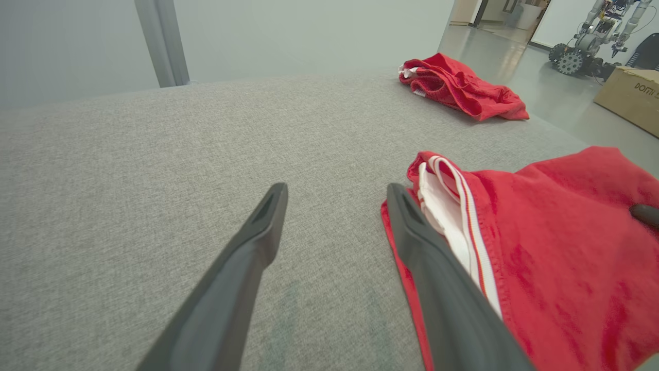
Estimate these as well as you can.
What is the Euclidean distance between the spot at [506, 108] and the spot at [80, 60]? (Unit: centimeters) About 78.4 cm
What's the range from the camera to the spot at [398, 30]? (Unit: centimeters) About 88.6 cm
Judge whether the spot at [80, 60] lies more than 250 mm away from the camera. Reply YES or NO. YES
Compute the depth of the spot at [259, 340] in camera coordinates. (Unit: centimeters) About 12.4 cm
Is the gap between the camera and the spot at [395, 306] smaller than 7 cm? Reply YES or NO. NO
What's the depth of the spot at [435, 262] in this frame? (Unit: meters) About 0.071 m
